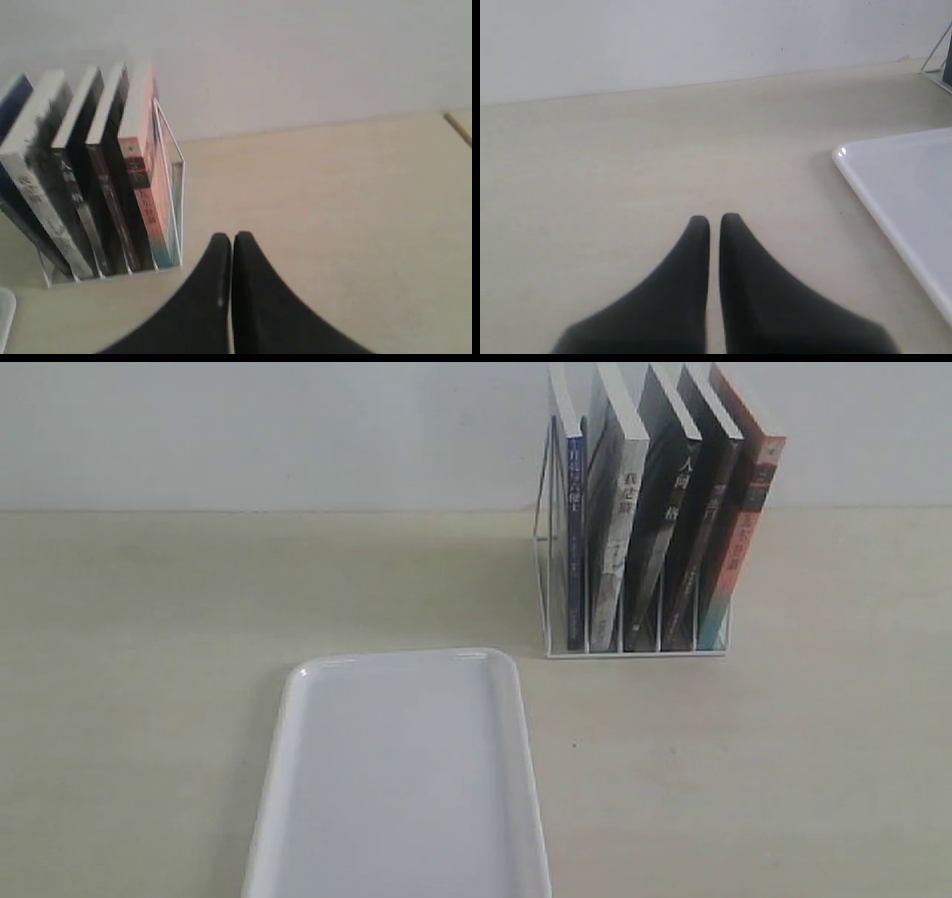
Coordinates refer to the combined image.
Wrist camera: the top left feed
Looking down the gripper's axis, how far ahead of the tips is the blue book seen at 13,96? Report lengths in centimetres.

28.8

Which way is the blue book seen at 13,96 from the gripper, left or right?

left

